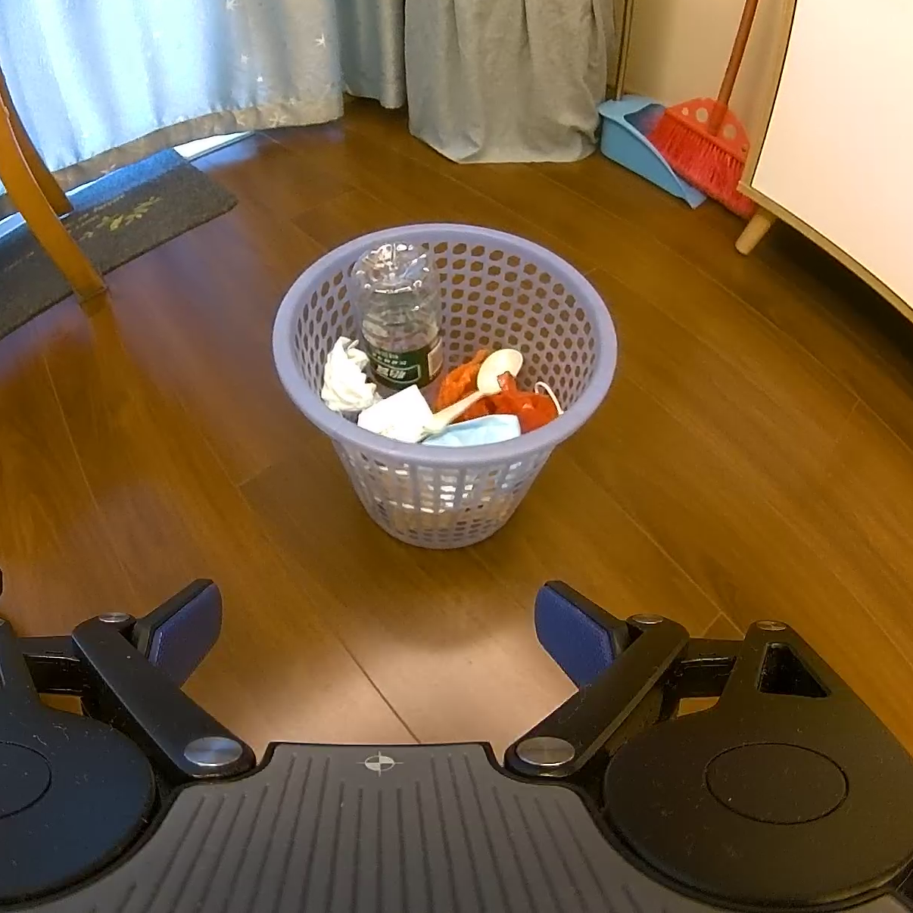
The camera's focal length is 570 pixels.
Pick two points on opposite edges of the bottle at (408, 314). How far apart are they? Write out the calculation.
Real span ≈ 6.1 cm
Endpoints: (358, 319), (440, 312)
Apparent span = √((440 - 358)² + (319 - 312)²) = 82 px
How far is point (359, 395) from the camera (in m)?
0.433
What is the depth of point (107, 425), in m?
0.609
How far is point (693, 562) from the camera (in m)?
0.473
